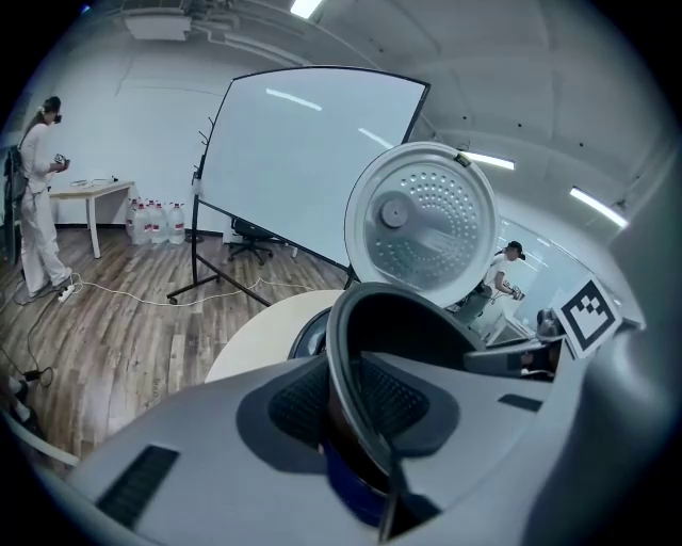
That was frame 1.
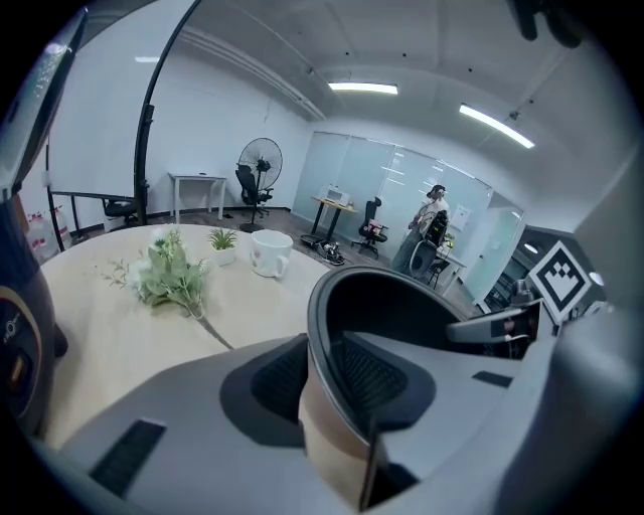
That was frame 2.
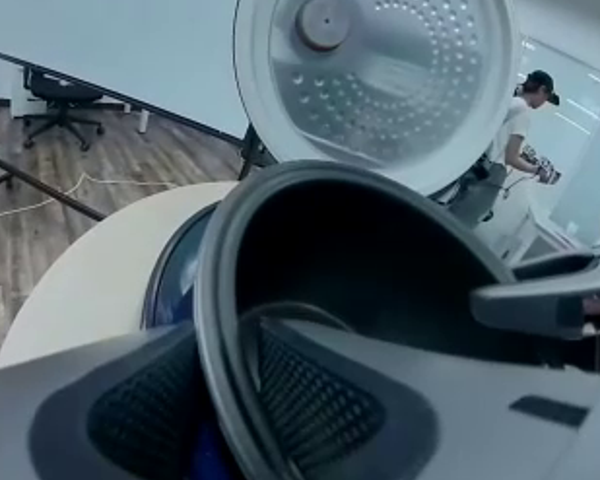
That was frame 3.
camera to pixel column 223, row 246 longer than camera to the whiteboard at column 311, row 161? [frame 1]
yes

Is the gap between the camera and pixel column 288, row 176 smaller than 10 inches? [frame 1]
no

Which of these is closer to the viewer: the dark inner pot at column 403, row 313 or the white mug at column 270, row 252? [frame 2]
Between the white mug at column 270, row 252 and the dark inner pot at column 403, row 313, the nearer to the camera turns out to be the dark inner pot.

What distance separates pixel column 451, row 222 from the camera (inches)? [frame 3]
The scene depth at pixel column 451, row 222 is 7.6 inches.

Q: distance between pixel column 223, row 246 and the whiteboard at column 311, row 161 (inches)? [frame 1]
The actual distance between pixel column 223, row 246 and the whiteboard at column 311, row 161 is close to 83.4 inches.

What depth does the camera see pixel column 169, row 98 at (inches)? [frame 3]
The distance from the camera to pixel column 169, row 98 is 22.9 inches.

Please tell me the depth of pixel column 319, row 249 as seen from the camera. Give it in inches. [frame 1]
The z-distance from the camera to pixel column 319, row 249 is 27.8 inches.

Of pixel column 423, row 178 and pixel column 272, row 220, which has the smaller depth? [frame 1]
Between pixel column 423, row 178 and pixel column 272, row 220, the one closer to the camera is pixel column 423, row 178.

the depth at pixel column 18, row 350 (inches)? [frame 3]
Pixel column 18, row 350 lies at roughly 8.2 inches from the camera.

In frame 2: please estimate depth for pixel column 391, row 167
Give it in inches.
The z-distance from the camera to pixel column 391, row 167 is 106.7 inches.

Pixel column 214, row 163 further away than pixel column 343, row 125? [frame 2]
no

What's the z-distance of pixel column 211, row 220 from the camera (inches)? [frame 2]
The z-distance from the camera to pixel column 211, row 220 is 85.0 inches.

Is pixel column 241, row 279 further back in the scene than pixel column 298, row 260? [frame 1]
no

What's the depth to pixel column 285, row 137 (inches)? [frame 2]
The distance between the camera and pixel column 285, row 137 comes out to 113.0 inches.

